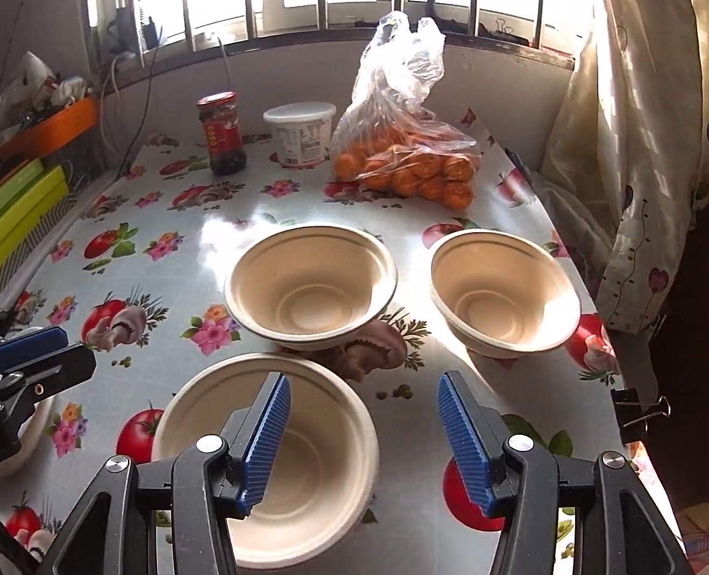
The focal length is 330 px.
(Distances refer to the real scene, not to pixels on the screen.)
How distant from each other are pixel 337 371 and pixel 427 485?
0.108m

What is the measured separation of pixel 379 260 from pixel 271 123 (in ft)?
1.094

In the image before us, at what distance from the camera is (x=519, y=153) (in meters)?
0.605

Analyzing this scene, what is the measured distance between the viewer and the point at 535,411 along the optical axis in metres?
0.209

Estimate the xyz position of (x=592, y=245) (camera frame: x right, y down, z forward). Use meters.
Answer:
(0.409, -0.074, 0.460)

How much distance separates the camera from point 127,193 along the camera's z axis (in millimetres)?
507

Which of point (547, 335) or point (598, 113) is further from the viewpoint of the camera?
point (598, 113)

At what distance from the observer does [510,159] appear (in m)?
0.439

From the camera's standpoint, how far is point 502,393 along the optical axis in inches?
8.76

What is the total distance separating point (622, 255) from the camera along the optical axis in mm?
401

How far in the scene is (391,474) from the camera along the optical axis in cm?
18.7

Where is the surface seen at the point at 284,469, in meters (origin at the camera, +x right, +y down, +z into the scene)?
(-0.047, 0.119, 0.190)

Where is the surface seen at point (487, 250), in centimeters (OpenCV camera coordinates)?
(12.0, -3.4, 28.1)

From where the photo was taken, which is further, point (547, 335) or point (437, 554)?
point (547, 335)

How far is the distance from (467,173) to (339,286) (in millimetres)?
226

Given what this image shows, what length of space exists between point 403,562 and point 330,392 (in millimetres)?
118

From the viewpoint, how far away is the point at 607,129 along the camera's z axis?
0.385 meters

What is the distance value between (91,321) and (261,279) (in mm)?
223

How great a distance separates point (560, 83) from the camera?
0.482 m

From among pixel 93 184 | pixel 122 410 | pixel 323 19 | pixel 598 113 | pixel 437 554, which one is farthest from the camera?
pixel 93 184

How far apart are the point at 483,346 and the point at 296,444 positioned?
14.5cm

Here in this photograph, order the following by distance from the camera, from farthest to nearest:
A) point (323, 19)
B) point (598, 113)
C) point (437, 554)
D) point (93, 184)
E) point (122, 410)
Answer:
1. point (93, 184)
2. point (323, 19)
3. point (598, 113)
4. point (122, 410)
5. point (437, 554)

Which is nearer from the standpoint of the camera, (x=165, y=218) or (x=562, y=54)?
(x=165, y=218)
